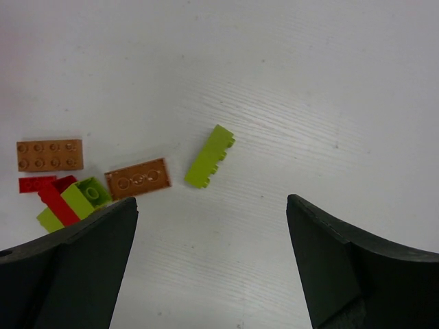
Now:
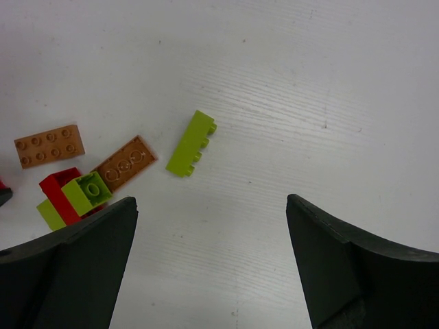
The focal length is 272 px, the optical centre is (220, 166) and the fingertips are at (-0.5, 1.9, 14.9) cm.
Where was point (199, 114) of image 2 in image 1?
[219, 128]
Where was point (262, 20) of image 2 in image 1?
[281, 43]
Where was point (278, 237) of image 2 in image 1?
[287, 251]
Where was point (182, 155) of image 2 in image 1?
[200, 167]
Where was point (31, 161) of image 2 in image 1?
[29, 166]
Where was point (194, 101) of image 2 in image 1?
[212, 115]
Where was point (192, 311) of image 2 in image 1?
[198, 322]
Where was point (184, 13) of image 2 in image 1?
[207, 30]
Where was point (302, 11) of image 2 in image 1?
[319, 37]
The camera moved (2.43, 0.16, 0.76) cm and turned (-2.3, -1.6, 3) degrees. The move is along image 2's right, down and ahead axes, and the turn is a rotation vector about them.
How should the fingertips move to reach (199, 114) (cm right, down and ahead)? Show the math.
In image 1: (219, 128)
Lens distortion: small
Corrected for the turn = (219, 128) rotated by (2.3, 1.6, -3) degrees = (224, 117)
Parallax in x = 224 − 199 = 25 px
Pixels from centre = 224 − 220 = 4 px
Depth = (focal length × move right − pixels from centre × move ahead) ÷ parallax = (272 × 2.43 − 4 × 0.76) ÷ 25 = (660.96 − 3.04) ÷ 25 = 657.92 ÷ 25 = 26.3 cm
Right of the camera = (x − centre x) × depth ÷ focal length = (199 − 220) × 26.3 ÷ 272 = -2.0 cm
Down from the camera = (y − centre y) × depth ÷ focal length = (114 − 166) × 26.3 ÷ 272 = -5.0 cm
From the fingertips = (right, down, depth) − fingertips = (-2.0, -5.0, 26.3) − (-0.5, 1.9, 14.9) = (-1.5, -6.9, 11.4) cm
Is that point where the fingertips would close? no
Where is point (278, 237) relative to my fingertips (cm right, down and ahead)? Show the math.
In image 1: (287, 251)
Lens distortion: small
Corrected for the turn = (287, 251) rotated by (2.3, 1.6, -3) degrees = (298, 236)
Parallax in x = 298 − 278 = 20 px
Pixels from centre = 298 − 220 = 78 px
Depth = (focal length × move right − pixels from centre × move ahead) ÷ parallax = (272 × 2.43 − 78 × 0.76) ÷ 20 = (660.96 − 59.28) ÷ 20 = 601.68 ÷ 20 = 30.1 cm
Right of the camera = (x − centre x) × depth ÷ focal length = (278 − 220) × 30.1 ÷ 272 = 6.4 cm
Down from the camera = (y − centre y) × depth ÷ focal length = (237 − 166) × 30.1 ÷ 272 = 7.9 cm
From the fingertips = (right, down, depth) − fingertips = (6.4, 7.9, 30.1) − (-0.5, 1.9, 14.9) = (6.9, 6.0, 15.2) cm
Is that point where the fingertips would close? no
